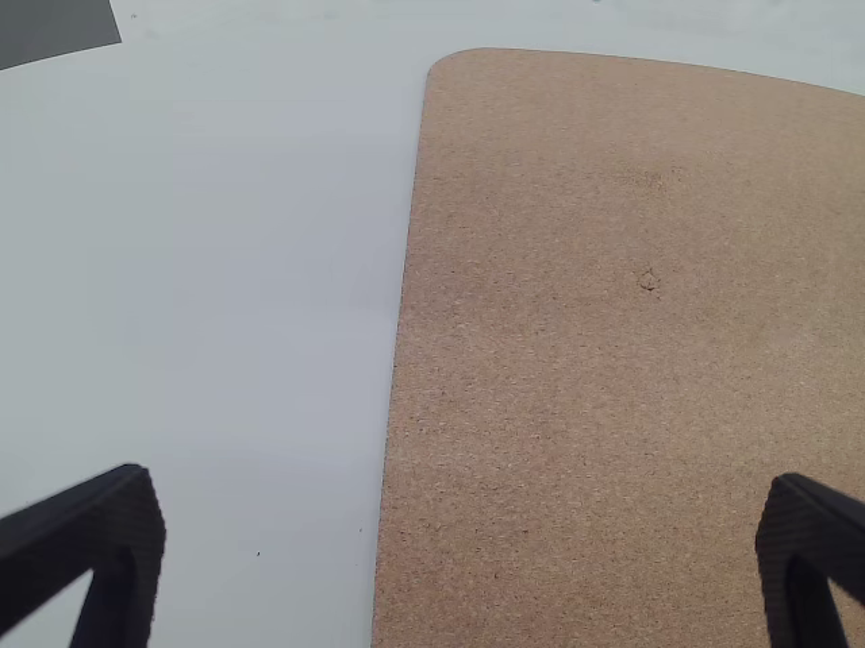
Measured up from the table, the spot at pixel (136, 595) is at 20 cm.
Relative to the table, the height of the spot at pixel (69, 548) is 22 cm.
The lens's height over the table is 30 cm.
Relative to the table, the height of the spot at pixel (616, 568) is 0 cm.
